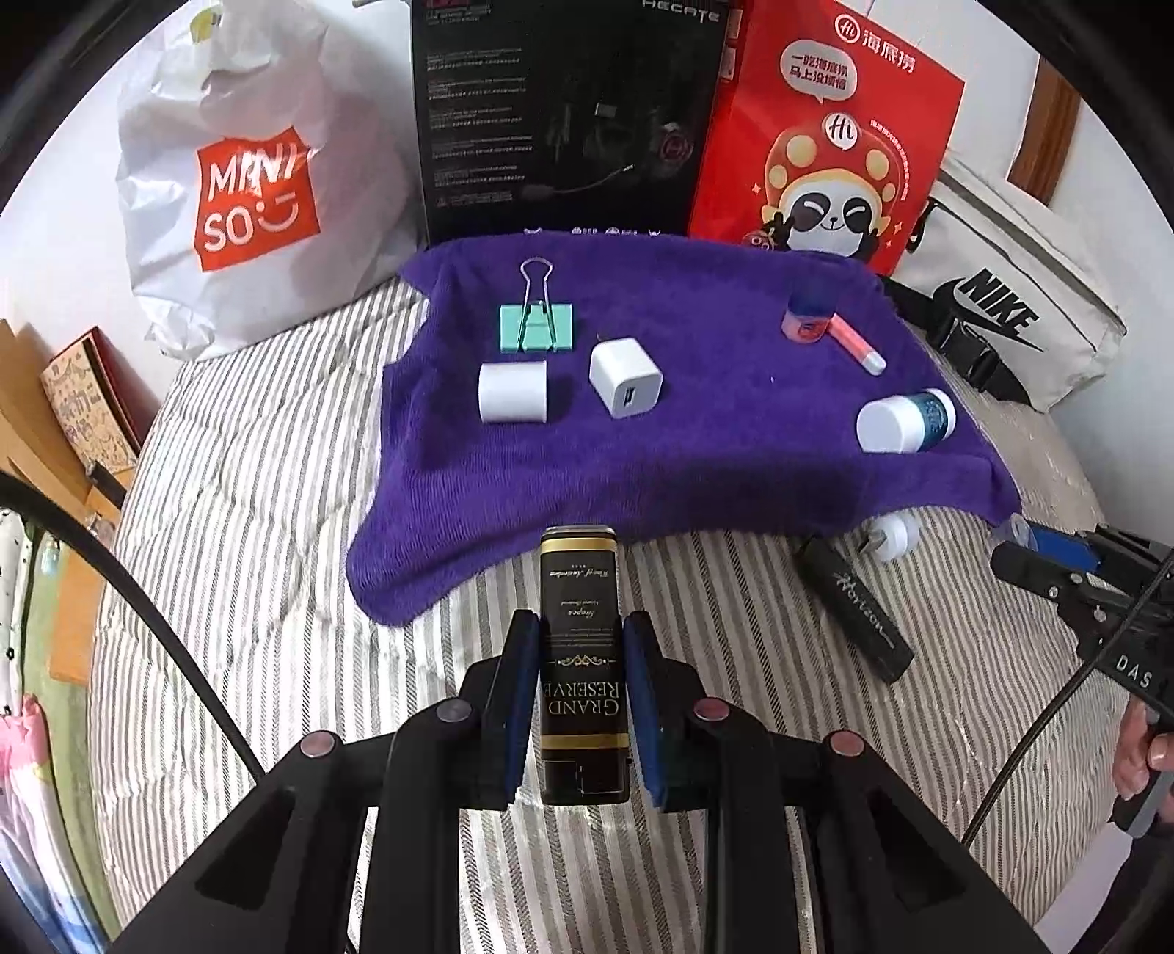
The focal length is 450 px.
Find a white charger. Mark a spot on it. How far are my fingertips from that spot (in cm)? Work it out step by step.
Where the fingertips would meet: pixel (578, 627), depth: about 13.1 cm
White charger: pixel (624, 378), depth: about 20.3 cm
Ahead = object depth - fingertip depth = 20.3 - 13.1 = 7.2 cm
Right of the fingertips: about 2.1 cm
Down from the fingertips: about -9.6 cm
Total distance = sqrt(ahead^2 + right^2 + down^2) = sqrt(7.2^2 + 2.1^2 + (-9.6)^2) = 12.2 cm
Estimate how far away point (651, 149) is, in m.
0.25
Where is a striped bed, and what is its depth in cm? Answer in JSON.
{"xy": [257, 514], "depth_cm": 19.1}
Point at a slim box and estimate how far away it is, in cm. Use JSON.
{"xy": [582, 646], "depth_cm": 11.5}
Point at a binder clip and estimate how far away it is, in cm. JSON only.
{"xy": [537, 323], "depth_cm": 23.9}
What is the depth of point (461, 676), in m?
0.16
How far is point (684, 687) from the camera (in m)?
0.09
